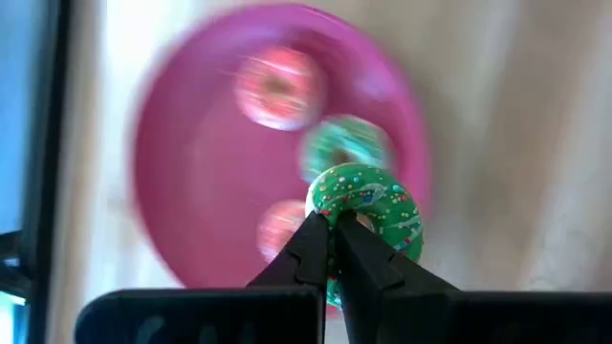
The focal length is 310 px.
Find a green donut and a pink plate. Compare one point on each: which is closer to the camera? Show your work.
Green donut: pixel (356, 186), depth ≈ 10.4 cm
Pink plate: pixel (215, 161), depth ≈ 22.2 cm
Compare the depths: 10.4 < 22.2
Answer: green donut
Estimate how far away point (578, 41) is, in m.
0.157
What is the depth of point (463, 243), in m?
0.180
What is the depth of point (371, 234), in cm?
8.7
